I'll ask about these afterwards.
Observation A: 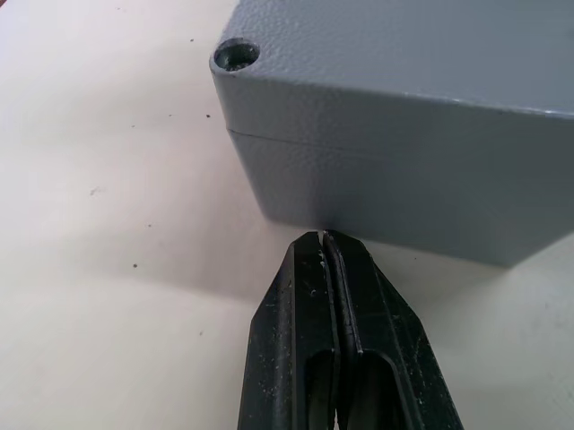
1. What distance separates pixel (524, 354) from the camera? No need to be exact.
Roughly 9 centimetres from the viewpoint.
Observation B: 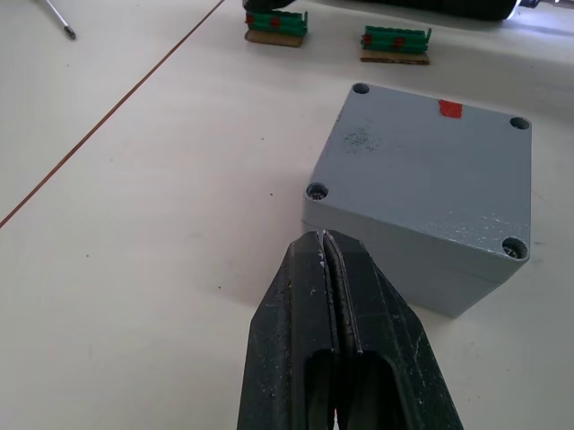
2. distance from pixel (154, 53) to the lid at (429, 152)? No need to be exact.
Close to 23 centimetres.
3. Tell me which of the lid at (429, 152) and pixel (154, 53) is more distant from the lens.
That's pixel (154, 53).
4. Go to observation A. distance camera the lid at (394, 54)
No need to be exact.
About 5 centimetres.
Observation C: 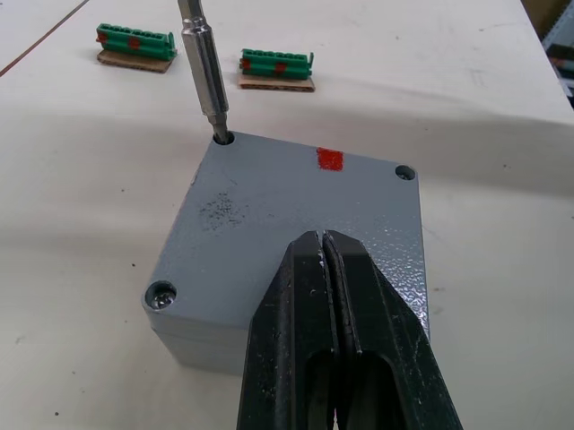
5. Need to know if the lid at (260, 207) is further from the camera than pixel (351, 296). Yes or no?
Yes
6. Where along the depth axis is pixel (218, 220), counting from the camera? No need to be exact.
Somewhere near 10 centimetres.
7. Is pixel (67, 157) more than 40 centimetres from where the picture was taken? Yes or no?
No
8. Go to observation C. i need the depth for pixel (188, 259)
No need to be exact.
10 centimetres.
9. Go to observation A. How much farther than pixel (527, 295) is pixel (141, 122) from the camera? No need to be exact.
It's 4 centimetres farther away.
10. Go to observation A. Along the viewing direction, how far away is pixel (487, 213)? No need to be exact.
Around 7 centimetres.
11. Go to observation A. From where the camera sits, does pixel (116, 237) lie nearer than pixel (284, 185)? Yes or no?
No
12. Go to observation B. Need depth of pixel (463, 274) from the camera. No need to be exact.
12 centimetres, roughly.
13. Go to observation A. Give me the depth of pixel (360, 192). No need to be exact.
Estimated at 7 centimetres.
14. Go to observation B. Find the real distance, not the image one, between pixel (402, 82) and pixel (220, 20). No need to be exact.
Somewhere around 16 centimetres.
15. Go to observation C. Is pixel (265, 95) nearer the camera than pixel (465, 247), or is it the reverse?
Pixel (465, 247) is in front.
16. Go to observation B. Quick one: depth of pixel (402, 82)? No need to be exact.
24 centimetres or so.
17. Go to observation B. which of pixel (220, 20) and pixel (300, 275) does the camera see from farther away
Pixel (220, 20), it's more distant.
